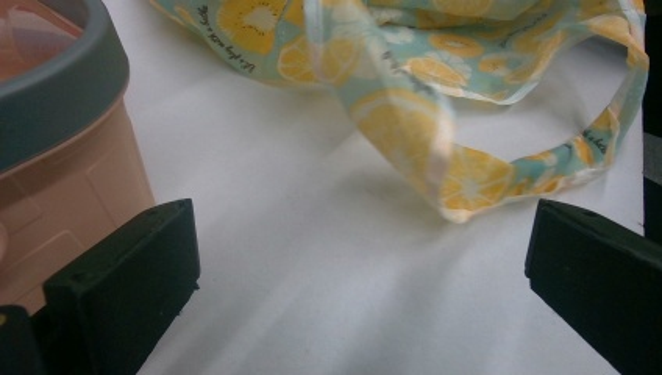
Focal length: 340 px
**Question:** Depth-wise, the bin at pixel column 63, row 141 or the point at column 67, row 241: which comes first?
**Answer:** the bin at pixel column 63, row 141

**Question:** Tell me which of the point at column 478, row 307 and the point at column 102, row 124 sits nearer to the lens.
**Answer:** the point at column 102, row 124

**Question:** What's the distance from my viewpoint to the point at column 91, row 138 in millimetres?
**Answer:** 90 millimeters

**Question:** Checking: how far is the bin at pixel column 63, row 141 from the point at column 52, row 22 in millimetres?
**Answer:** 70 millimeters

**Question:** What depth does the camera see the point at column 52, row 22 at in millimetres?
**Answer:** 117 millimeters

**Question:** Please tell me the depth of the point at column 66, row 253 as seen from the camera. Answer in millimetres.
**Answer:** 102 millimeters

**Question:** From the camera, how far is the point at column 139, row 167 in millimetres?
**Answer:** 120 millimeters

